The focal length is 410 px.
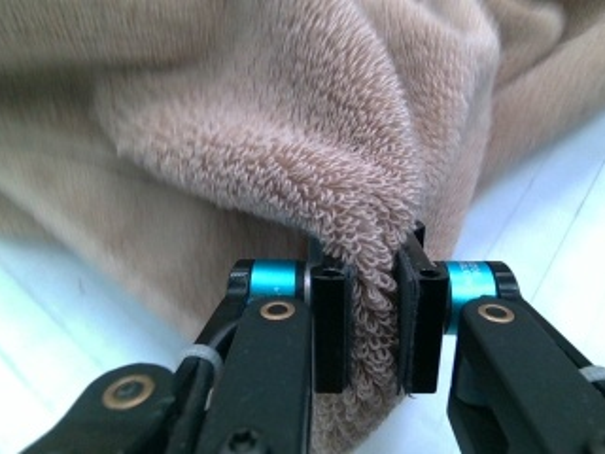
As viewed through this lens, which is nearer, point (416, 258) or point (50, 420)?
point (416, 258)

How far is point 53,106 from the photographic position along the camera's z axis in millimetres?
119

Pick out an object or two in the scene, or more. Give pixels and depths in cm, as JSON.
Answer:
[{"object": "white mat", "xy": [602, 190], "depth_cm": 17.9}, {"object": "tan towel", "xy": [301, 122], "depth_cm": 9.8}]

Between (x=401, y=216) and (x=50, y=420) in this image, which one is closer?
(x=401, y=216)

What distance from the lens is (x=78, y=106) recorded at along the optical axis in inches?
4.65

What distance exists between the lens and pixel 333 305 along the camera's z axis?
0.080 m

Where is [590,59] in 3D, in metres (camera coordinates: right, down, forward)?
(0.137, -0.079, 0.186)

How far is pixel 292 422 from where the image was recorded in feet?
0.162

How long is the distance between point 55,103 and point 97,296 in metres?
0.075

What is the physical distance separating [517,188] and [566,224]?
2.5cm

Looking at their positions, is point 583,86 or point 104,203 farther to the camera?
point 583,86

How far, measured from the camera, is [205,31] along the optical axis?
102mm

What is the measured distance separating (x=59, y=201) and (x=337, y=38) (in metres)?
0.098

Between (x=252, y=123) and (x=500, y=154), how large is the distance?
131 mm

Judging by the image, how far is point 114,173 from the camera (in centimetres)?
12.7

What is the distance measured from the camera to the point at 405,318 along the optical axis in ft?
0.271

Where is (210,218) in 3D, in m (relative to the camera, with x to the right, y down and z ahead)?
(-0.025, -0.002, 0.115)

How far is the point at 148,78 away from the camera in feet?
0.356
